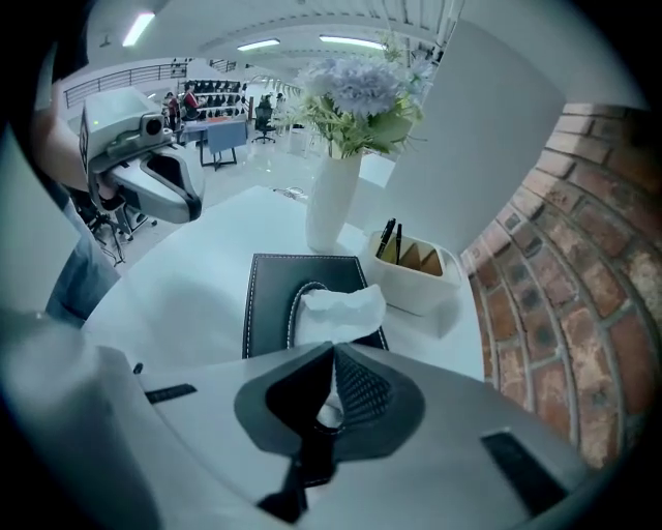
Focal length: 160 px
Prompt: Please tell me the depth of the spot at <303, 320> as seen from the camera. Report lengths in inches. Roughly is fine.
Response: 5 in

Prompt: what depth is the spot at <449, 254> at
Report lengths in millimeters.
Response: 259 mm

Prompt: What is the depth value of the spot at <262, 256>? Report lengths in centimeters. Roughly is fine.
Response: 16 cm

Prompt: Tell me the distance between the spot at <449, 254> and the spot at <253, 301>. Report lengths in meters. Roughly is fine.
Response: 0.32 m

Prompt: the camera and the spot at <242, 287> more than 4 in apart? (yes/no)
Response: yes

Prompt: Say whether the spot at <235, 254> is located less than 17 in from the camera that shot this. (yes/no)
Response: yes

